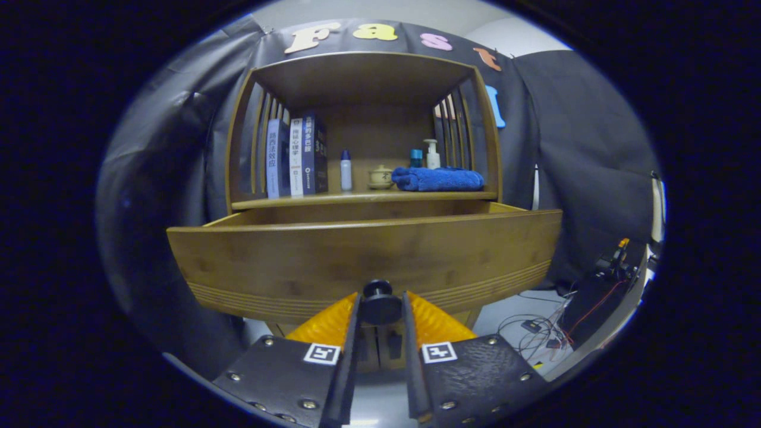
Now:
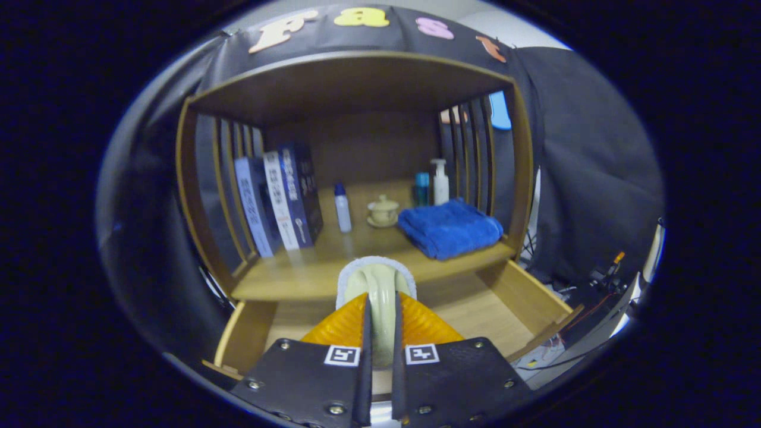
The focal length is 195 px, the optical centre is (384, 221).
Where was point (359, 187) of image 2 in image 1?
[363, 160]
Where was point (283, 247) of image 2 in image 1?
[289, 192]
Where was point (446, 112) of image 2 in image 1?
[437, 105]
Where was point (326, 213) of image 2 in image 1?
[331, 178]
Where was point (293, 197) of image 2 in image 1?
[308, 150]
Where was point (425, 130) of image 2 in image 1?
[422, 121]
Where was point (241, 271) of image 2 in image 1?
[248, 195]
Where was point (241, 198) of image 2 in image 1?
[266, 146]
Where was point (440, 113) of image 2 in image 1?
[434, 107]
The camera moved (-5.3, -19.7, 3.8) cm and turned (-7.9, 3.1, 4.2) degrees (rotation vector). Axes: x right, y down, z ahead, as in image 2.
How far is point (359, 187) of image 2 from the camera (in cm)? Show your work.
Match in image 1: (363, 160)
Lens distortion: too large to triangulate
Depth by eye ~ 54.9 cm
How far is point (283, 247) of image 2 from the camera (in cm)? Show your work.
Match in image 1: (289, 192)
Lens distortion: too large to triangulate
Depth by eye ~ 41.9 cm
